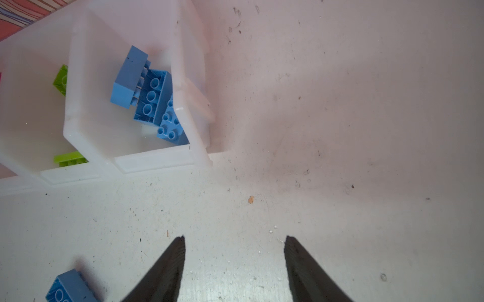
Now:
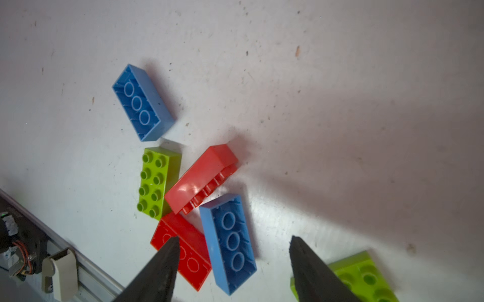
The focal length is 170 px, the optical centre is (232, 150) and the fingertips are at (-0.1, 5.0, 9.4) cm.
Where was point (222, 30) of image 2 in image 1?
[122, 227]
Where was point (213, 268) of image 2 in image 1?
out of view
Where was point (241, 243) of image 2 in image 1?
out of view
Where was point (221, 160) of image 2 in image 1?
out of view
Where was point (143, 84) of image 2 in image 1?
[69, 287]
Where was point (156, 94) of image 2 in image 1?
[83, 287]
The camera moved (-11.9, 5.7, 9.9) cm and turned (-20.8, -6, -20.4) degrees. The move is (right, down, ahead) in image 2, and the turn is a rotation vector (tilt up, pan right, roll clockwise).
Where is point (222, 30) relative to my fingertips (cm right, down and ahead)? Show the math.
In image 1: (122, 227)
Lens distortion: small, but non-square pixels can throw off triangulation
Estimated depth ≈ 14.9 cm
Right of the camera ≈ -0.9 cm
Down from the camera ≈ -9.9 cm
Offset = (right, down, depth) - fingertips = (-0.9, -9.9, 14.9) - (-0.1, 5.0, 9.4) = (-0.8, -14.9, 5.5) cm
Between the fingers? no
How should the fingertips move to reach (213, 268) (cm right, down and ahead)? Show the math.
In image 1: out of view, so can't triangulate
Estimated depth ≈ 13.8 cm
Right of the camera ≈ -1.6 cm
Down from the camera ≈ 9.0 cm
Offset = (right, down, depth) - fingertips = (-1.6, 9.0, 13.8) - (-0.1, 5.0, 9.4) = (-1.5, 4.0, 4.4) cm
Between the fingers? no
